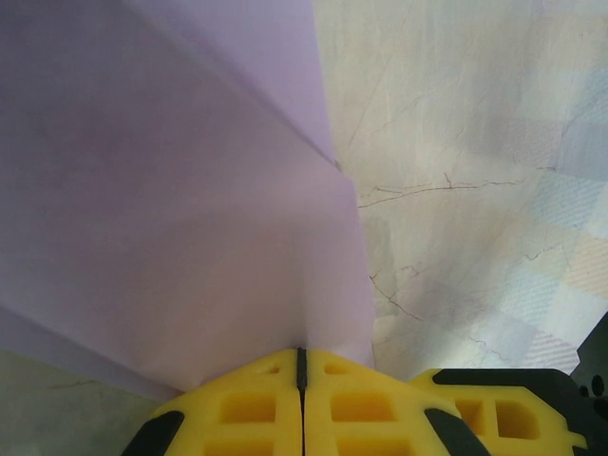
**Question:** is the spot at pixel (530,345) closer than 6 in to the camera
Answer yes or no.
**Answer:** No.

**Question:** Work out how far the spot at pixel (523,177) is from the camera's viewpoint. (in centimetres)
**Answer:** 15.4 cm.

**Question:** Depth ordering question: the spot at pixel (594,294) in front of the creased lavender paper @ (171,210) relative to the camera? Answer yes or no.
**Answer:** No.

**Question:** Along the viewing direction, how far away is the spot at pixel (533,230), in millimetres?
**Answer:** 188 mm.

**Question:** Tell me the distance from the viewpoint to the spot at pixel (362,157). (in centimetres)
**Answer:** 8.6 cm.

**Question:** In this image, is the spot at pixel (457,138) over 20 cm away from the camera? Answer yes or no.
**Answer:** No.

